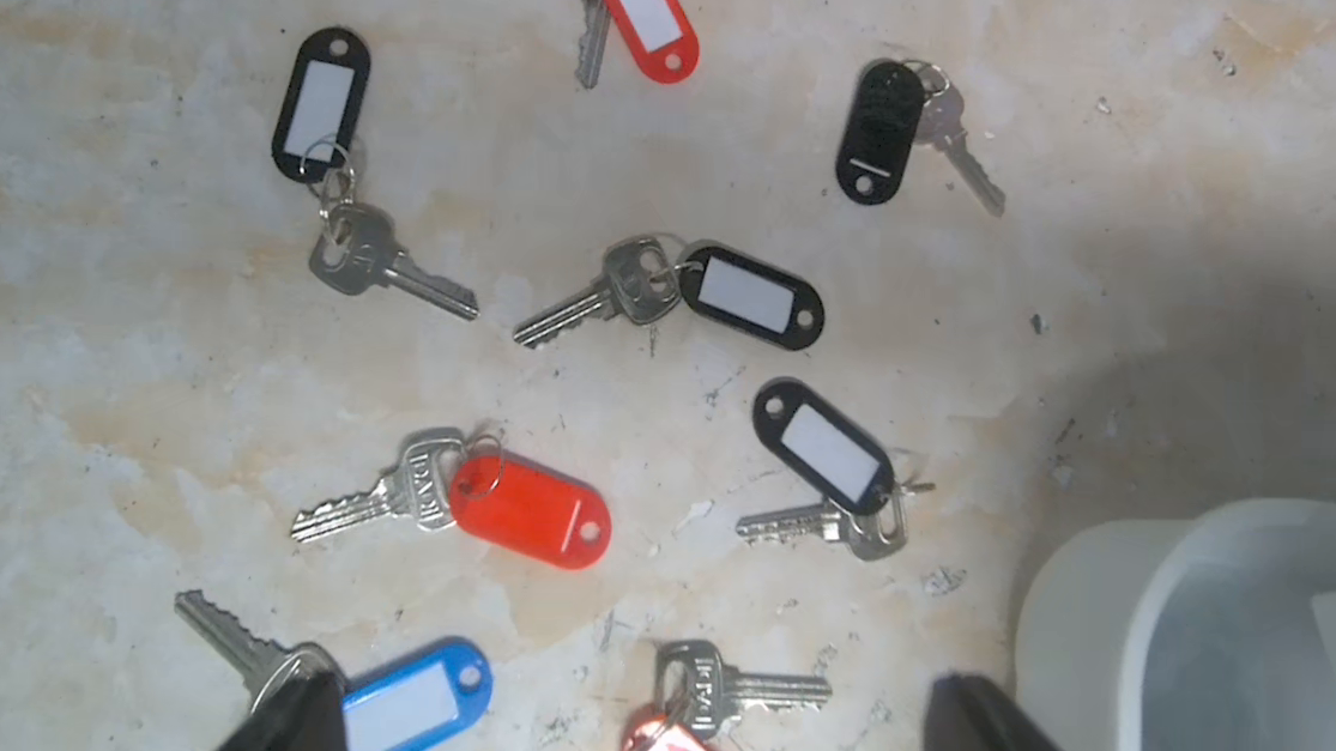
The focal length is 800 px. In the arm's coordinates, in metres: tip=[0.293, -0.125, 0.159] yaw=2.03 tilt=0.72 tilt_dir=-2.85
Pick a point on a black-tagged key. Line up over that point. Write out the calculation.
Black-tagged key: pixel (747, 295)
Spot straight below the gripper: (592, 565)
Error right in the picture ≈ 0.048 m
Error up in the picture ≈ 0.076 m
Picture right, in the arm's axes = (cos(yaw), sin(yaw)) = (cos(2.03), sin(2.03)) = (-0.443, 0.896)
Picture up, in the arm's axes = (-sin(yaw), cos(yaw)) = (-0.896, -0.443)
Move = error right × picture right + error up × picture up = 0.048 × (-0.443, 0.896) + 0.076 × (-0.896, -0.443) = (-0.089, 0.009) m
Goal = tip + move = (0.293, -0.125) + (-0.089, 0.009) = (0.204, -0.116) m
Length of the move = √((-0.089)² + 0.009²) = 0.089 m
Lined up before moving (within 0.02 m)? 0.089 ≥ 0.02, so no
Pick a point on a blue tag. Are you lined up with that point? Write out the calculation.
Blue tag: pixel (419, 698)
Spot straight below the gripper: (592, 565)
Error right in the picture ≈ -0.047 m
Error up in the picture ≈ -0.032 m
Picture right, in the arm's axes = (cos(yaw), sin(yaw)) = (cos(2.03), sin(2.03)) = (-0.443, 0.896)
Picture up, in the arm's axes = (-sin(yaw), cos(yaw)) = (-0.896, -0.443)
Move = error right × picture right + error up × picture up = -0.047 × (-0.443, 0.896) + (-0.032) × (-0.896, -0.443) = (0.049, -0.028) m
Goal = tip + move = (0.293, -0.125) + (0.049, -0.028) = (0.342, -0.153) m
Length of the move = √(0.049² + (-0.028)²) = 0.056 m
Lined up (within 0.02 m)? 0.056 ≥ 0.02, so no
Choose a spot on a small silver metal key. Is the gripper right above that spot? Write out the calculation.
Small silver metal key: pixel (635, 290)
Spot straight below the gripper: (592, 565)
Error right in the picture ≈ 0.012 m
Error up in the picture ≈ 0.077 m
Picture right, in the arm's axes = (cos(yaw), sin(yaw)) = (cos(2.03), sin(2.03)) = (-0.443, 0.896)
Picture up, in the arm's axes = (-sin(yaw), cos(yaw)) = (-0.896, -0.443)
Move = error right × picture right + error up × picture up = 0.012 × (-0.443, 0.896) + 0.077 × (-0.896, -0.443) = (-0.074, -0.023) m
Goal = tip + move = (0.293, -0.125) + (-0.074, -0.023) = (0.219, -0.148) m
Length of the move = √((-0.074)² + (-0.023)²) = 0.077 m
Lined up (within 0.02 m)? 0.077 ≥ 0.02, so no
